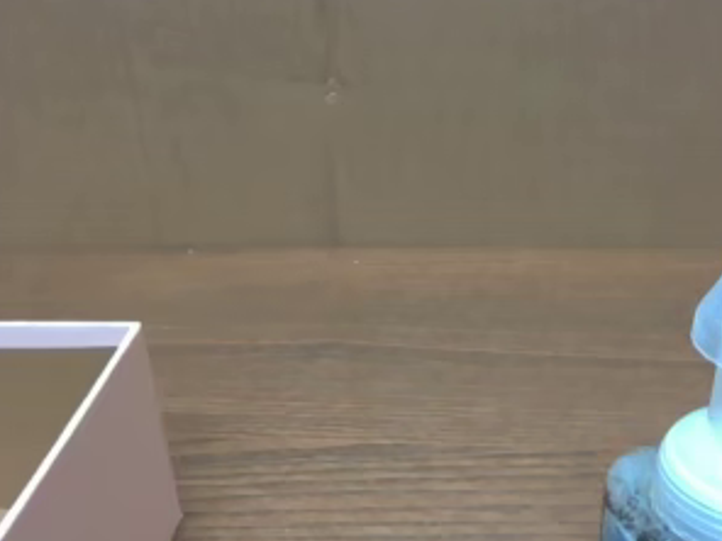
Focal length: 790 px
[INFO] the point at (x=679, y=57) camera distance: 54.0 cm.
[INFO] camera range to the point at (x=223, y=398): 44.9 cm.
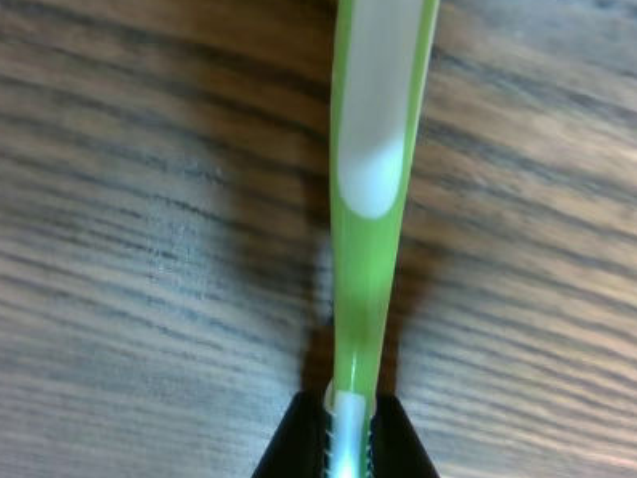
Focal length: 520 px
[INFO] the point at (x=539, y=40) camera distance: 6.1 cm.
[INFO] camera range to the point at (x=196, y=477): 11.5 cm.
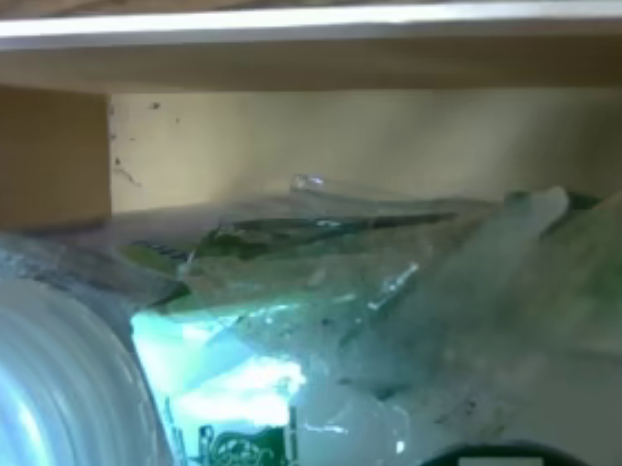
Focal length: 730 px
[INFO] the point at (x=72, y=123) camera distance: 22.4 cm.
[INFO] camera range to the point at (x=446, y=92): 19.0 cm.
